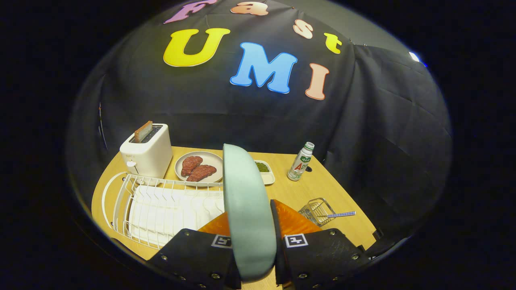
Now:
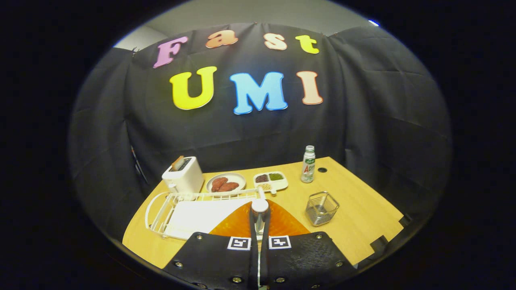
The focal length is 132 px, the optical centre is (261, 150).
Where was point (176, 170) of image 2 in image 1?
[140, 141]
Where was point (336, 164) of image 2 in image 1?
[320, 165]
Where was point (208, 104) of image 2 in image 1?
[202, 65]
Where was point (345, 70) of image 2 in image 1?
[357, 78]
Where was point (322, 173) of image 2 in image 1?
[307, 172]
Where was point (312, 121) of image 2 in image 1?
[307, 114]
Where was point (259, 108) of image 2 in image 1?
[260, 84]
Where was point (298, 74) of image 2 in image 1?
[311, 65]
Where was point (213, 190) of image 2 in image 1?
[183, 173]
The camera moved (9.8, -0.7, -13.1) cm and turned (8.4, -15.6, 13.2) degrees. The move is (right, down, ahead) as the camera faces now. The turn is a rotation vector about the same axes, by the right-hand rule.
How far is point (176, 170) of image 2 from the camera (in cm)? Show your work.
Same point in image 1: (140, 141)
Lens distortion: too large to triangulate
Estimated depth ≈ 50.3 cm
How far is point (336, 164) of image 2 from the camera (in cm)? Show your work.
Same point in image 1: (320, 165)
Lens distortion: too large to triangulate
Estimated depth ≈ 76.4 cm
